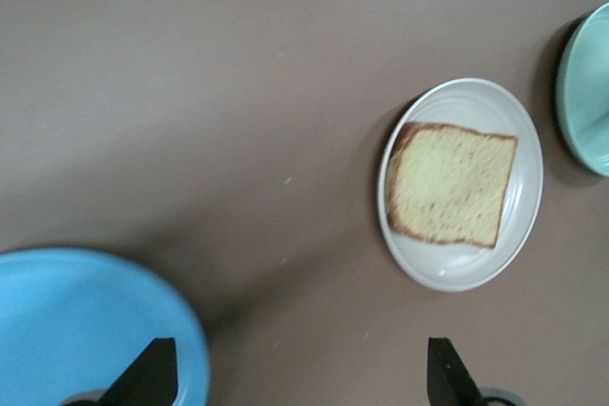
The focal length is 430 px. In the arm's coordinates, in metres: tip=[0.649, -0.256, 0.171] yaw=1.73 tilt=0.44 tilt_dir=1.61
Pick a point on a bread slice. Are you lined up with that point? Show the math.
Bread slice: at (450, 170)
Spot straight below the gripper: (217, 239)
Offset right in the picture: about 0.209 m
Offset up in the picture: about 0.041 m
Picture right, in the arm's axes = (cos(yaw), sin(yaw)) = (cos(1.73), sin(1.73)) = (-0.159, 0.987)
Picture up, in the arm's axes = (-sin(yaw), cos(yaw)) = (-0.987, -0.159)
Move = offset right * picture right + offset up * picture up = 0.209 * (-0.159, 0.987) + 0.041 * (-0.987, -0.159) = (-0.074, 0.200) m
Goal = tip + move = (0.649, -0.256) + (-0.074, 0.200) = (0.575, -0.056) m
Distance to move = sqrt((-0.074)^2 + 0.200^2) = 0.213 m
Lined up (within 0.02 m)? 0.213 >= 0.02, so no
